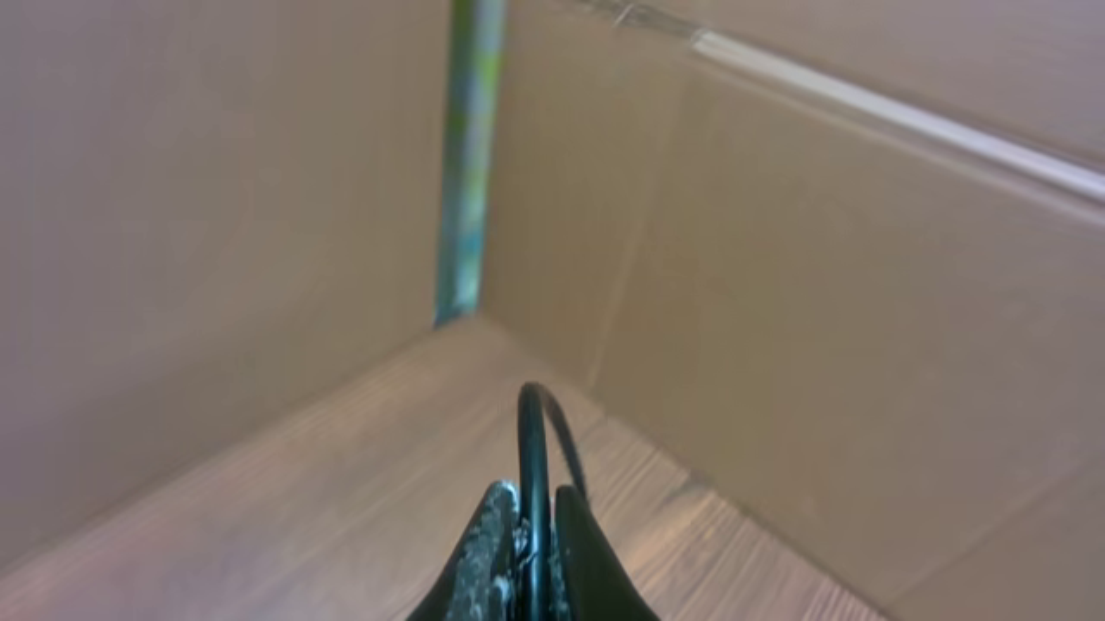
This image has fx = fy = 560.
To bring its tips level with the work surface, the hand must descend 45.9 centimeters.
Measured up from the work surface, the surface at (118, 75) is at 39.4 centimeters.
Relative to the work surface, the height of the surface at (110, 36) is 41.7 centimeters.
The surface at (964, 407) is 25.1 centimeters above the work surface.
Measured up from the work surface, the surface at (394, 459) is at 0.0 centimeters.
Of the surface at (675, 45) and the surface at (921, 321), the surface at (675, 45) is higher.
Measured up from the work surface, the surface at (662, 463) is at 0.0 centimeters.
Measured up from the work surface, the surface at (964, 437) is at 22.7 centimeters.
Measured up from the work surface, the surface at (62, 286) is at 25.8 centimeters.
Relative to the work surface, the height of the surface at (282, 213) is 25.6 centimeters.
